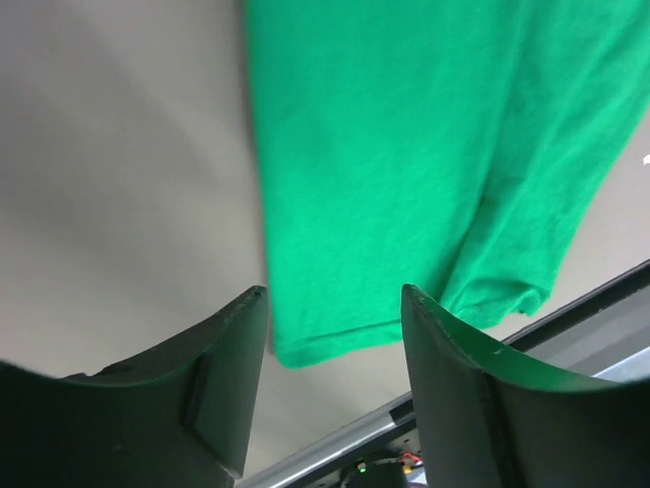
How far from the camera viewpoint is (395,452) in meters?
0.406

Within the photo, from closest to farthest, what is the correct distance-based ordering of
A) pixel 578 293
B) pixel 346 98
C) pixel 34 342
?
pixel 346 98, pixel 34 342, pixel 578 293

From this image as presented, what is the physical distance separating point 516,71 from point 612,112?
77 mm

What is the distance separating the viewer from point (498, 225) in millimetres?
222

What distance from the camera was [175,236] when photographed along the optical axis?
0.193 m

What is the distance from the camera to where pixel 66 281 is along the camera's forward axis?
0.628ft

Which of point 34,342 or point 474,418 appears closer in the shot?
point 474,418

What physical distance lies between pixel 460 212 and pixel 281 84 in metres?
0.123

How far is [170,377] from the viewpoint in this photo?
66 millimetres

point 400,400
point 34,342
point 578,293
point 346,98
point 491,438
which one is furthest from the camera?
point 400,400

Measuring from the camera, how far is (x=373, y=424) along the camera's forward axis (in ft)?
1.264

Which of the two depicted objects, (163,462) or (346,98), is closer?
(163,462)

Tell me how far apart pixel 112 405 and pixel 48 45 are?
0.141 m

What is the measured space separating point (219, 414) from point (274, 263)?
130 millimetres

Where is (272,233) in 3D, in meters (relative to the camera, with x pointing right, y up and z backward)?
(-0.029, 0.006, -0.202)

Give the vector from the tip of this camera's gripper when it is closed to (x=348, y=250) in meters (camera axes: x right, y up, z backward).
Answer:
(0.010, 0.016, -0.074)

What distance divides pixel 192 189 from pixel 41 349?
129mm

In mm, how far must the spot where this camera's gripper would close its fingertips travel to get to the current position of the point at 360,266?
87

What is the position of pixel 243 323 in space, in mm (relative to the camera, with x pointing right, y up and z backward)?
(-24, -22, -109)

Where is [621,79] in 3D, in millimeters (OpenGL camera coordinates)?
(151, 86, -204)

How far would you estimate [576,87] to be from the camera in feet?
0.649

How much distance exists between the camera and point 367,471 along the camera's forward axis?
386 mm

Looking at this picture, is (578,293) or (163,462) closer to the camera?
(163,462)

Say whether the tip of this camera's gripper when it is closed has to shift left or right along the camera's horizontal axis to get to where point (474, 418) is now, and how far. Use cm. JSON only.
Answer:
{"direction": "right", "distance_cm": 2.4}

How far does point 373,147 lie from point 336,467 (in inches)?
13.42

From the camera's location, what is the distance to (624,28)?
18.5 cm

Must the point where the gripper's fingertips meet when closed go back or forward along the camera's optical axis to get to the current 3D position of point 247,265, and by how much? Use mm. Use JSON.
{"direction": "forward", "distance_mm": 67}
